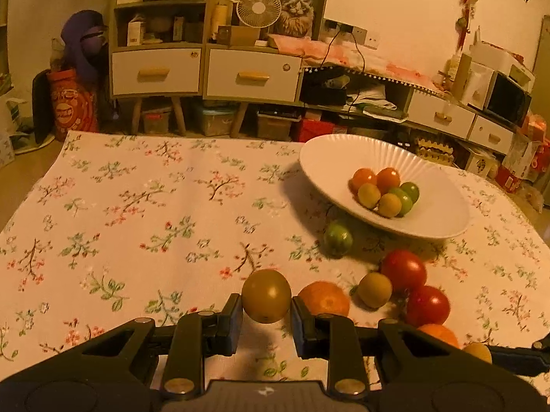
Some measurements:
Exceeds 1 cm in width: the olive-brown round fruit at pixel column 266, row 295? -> yes
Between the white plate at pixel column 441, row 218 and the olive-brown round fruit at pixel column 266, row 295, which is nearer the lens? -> It's the olive-brown round fruit.
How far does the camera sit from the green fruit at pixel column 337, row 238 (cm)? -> Its depth is about 24.1 cm.
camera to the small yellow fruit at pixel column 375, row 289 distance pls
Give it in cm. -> About 20.4 cm from the camera.
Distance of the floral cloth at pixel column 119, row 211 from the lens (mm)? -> Around 251 mm.
